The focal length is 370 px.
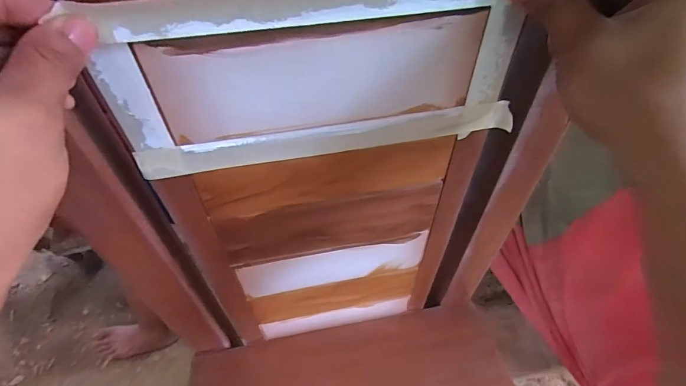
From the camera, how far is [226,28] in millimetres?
193

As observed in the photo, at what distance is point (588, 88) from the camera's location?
0.611 ft

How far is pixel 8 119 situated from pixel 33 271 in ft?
4.490

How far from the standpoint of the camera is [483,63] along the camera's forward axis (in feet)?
0.814

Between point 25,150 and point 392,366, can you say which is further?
point 392,366

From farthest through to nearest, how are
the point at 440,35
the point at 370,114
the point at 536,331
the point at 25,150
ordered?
1. the point at 536,331
2. the point at 370,114
3. the point at 440,35
4. the point at 25,150

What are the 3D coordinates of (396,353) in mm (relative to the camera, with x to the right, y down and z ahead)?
(77, 232, 536)

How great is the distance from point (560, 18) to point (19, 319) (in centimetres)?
153.4

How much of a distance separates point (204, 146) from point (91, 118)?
75 mm

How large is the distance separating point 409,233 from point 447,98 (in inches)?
6.44

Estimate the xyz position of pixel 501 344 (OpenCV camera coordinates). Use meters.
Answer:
(0.434, 0.414, 1.019)

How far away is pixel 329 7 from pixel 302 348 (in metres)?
0.484

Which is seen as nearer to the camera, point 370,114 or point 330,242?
point 370,114

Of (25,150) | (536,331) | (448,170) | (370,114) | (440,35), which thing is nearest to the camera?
(25,150)

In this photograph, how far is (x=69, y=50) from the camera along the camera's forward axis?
0.167 meters

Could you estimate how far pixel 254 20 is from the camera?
0.638 feet

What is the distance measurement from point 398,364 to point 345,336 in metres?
0.086

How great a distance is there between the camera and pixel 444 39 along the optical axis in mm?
227

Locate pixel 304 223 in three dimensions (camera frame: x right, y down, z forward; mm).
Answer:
(-35, 28, 347)

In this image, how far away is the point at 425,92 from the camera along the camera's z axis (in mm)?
257

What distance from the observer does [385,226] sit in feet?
1.230

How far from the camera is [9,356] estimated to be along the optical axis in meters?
1.044
